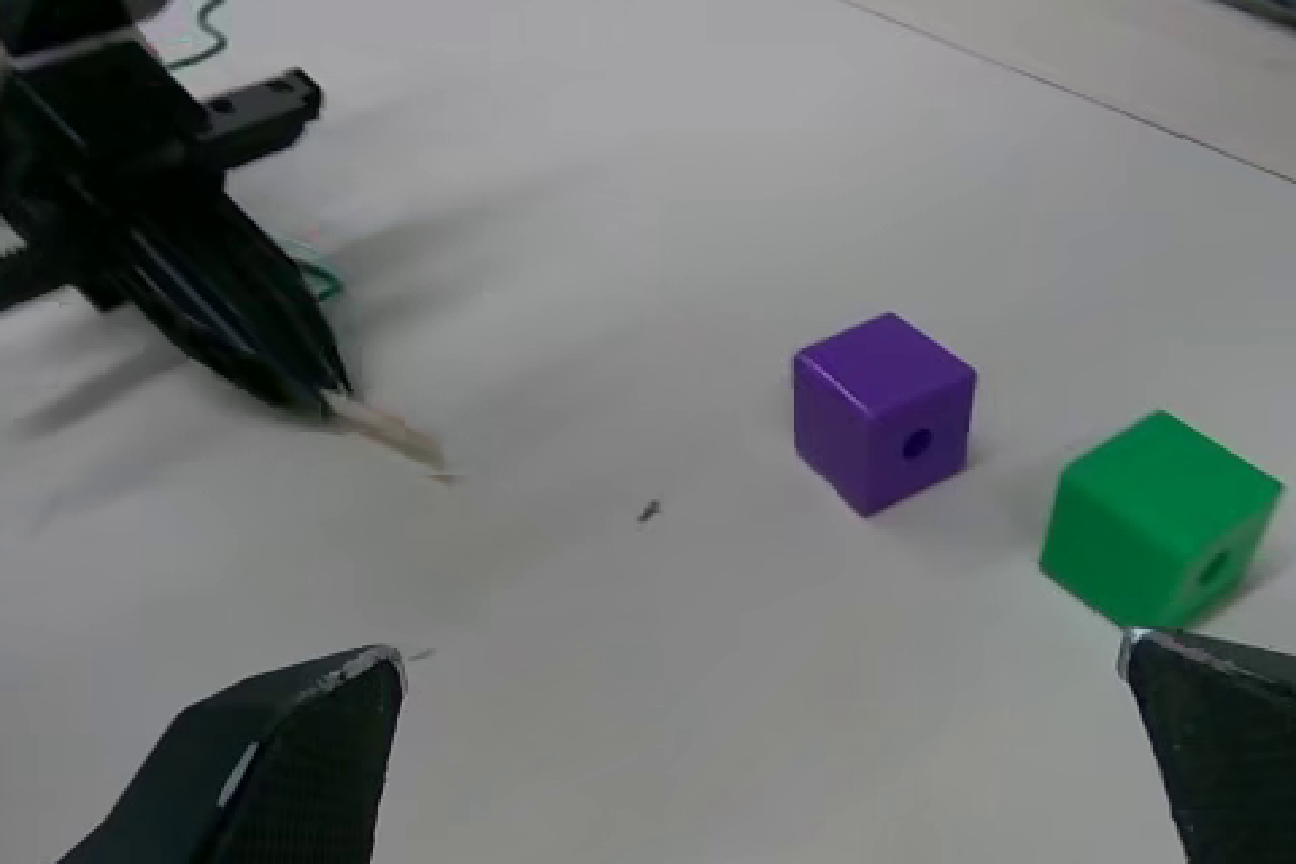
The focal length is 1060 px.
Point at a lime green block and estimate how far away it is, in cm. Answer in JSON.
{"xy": [1159, 517], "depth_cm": 18.2}
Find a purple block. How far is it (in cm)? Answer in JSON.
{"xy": [884, 395], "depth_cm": 21.1}
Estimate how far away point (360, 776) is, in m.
0.09
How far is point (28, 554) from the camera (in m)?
0.26
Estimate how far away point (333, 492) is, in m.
0.26
